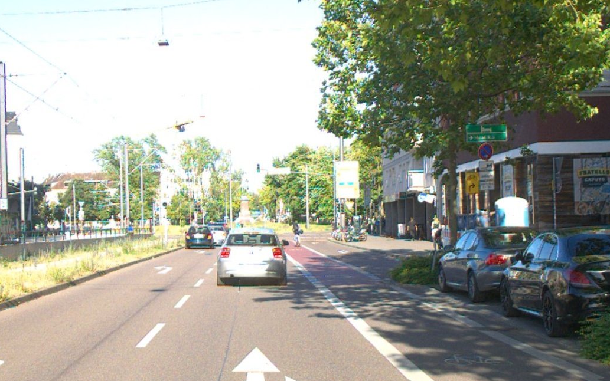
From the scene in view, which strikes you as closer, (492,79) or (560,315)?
(560,315)

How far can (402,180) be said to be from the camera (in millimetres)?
77664

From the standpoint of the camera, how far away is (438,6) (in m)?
12.3

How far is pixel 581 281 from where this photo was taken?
12.7 m

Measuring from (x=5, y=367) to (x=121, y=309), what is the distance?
6.80 meters

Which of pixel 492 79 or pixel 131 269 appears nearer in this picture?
pixel 492 79

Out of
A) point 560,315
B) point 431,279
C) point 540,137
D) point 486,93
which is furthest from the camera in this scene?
point 540,137

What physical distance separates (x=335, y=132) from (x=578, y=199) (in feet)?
55.2

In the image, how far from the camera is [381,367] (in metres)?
10.3

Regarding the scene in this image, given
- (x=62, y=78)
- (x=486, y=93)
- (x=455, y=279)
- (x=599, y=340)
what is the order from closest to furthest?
(x=599, y=340), (x=455, y=279), (x=486, y=93), (x=62, y=78)

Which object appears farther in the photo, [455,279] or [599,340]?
[455,279]

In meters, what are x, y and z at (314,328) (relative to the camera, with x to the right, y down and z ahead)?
(0.14, 1.97, 14.24)

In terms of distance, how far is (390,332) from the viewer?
1365 centimetres

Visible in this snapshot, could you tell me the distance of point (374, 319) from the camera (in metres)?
15.7

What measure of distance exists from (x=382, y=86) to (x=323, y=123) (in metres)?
1.84

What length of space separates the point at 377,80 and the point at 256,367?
51.2ft

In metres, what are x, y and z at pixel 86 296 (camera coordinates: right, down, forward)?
(-4.50, 2.09, 19.45)

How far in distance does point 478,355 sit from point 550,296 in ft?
9.04

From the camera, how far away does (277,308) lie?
17.4 metres

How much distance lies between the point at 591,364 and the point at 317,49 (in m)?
16.8

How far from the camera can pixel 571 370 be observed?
1027 centimetres

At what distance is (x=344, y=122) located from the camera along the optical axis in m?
26.1

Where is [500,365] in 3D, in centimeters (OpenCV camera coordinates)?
(217, 185, 1062)
